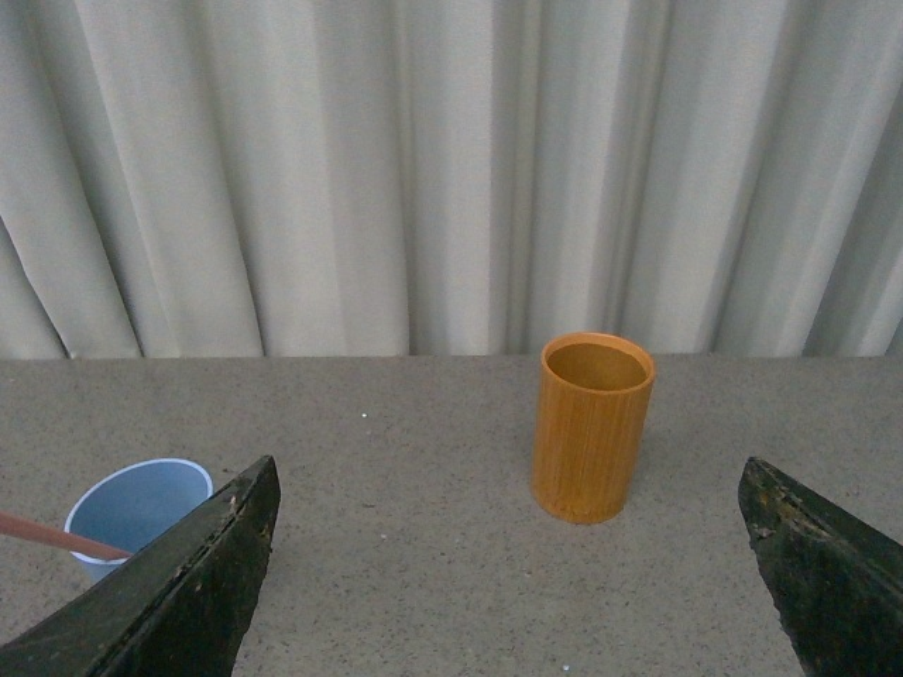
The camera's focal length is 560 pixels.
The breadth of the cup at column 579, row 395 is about 7.3 centimeters.
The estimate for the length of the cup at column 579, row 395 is 14.3 centimeters.
